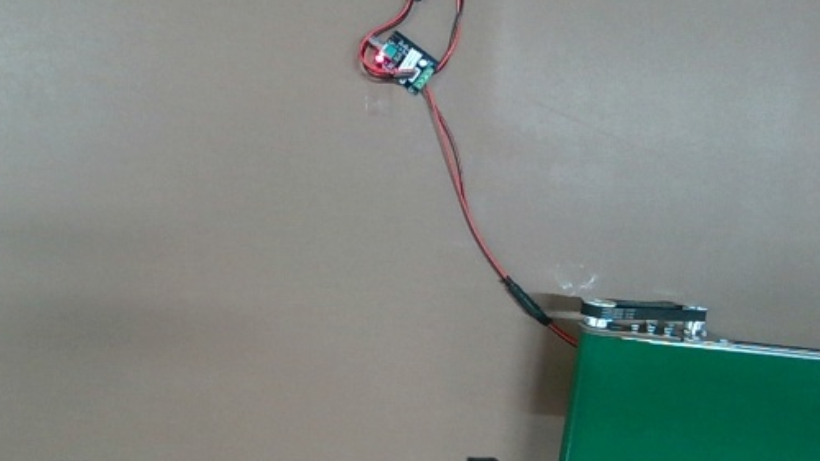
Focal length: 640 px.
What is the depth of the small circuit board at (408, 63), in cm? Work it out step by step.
Real size ≈ 4.8 cm
Endpoints: (386, 45), (427, 79)
Size in the image = √((427 − 386)² + (79 − 45)²) = 53 px
Depth = focal length × real size / size in the image = 640 × 4.8 / 53 = 58.0 cm
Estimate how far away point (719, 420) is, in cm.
53.6
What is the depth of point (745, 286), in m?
0.593
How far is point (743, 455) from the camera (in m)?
0.538
